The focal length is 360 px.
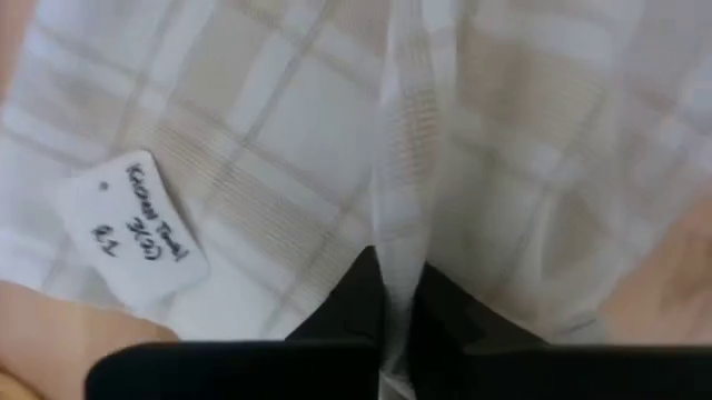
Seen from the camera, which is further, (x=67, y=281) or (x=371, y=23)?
(x=67, y=281)

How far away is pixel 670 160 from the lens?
11.9 cm

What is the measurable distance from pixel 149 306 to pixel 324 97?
107mm

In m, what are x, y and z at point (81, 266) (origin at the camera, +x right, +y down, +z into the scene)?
(-0.108, 0.025, 0.140)

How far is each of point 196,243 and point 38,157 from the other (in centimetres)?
6.7

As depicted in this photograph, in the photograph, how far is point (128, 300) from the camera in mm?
142

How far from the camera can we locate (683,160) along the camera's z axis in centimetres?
11.9

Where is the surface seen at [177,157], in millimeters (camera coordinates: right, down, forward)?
(-64, -16, 129)

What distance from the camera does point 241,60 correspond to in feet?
0.398

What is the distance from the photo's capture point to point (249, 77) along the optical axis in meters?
0.122

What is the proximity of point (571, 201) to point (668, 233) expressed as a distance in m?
0.043

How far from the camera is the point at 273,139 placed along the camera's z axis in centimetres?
12.5

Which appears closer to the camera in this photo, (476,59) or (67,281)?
(476,59)

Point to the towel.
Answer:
(399, 189)

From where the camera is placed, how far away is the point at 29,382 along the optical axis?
6.68 inches

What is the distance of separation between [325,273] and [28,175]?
11.7 cm

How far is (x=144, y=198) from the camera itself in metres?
0.131
